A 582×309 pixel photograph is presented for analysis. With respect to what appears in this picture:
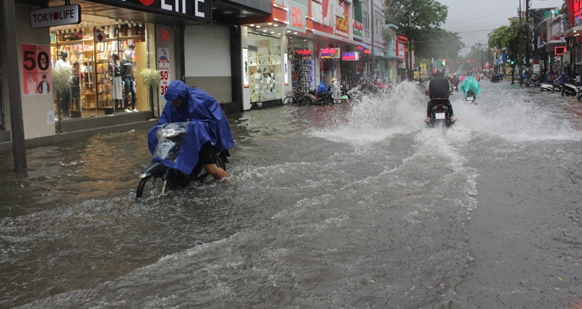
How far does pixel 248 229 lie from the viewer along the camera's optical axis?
5.45m

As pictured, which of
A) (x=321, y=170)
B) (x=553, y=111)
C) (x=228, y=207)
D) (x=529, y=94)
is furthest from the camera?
(x=529, y=94)

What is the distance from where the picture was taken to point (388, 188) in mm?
7124

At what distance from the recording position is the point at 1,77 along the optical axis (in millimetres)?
11817

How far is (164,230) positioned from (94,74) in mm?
11317

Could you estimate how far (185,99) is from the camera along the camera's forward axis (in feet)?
23.1

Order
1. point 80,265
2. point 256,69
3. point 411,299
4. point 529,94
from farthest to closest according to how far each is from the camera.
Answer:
point 529,94 > point 256,69 > point 80,265 > point 411,299

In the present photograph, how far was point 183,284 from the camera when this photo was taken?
4.03 metres

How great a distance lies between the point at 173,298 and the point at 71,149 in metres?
8.71

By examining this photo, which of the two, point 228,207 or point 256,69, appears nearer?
point 228,207

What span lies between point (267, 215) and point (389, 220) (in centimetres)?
130

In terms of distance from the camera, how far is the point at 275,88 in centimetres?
2903

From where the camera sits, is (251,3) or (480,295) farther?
(251,3)

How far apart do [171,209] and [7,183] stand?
10.3 feet

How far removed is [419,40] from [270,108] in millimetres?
58407

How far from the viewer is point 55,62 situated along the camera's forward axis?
541 inches

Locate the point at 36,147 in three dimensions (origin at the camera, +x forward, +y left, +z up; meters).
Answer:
(12.03, 5.56, 0.16)

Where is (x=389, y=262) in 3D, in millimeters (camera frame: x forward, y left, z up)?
(4424, -788, -867)

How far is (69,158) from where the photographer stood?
10346 millimetres

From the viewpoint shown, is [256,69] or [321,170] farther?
[256,69]

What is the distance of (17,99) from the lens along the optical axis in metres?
8.66

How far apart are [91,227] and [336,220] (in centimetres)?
252

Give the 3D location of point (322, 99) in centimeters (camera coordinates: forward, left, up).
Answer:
(2848, -161, 285)
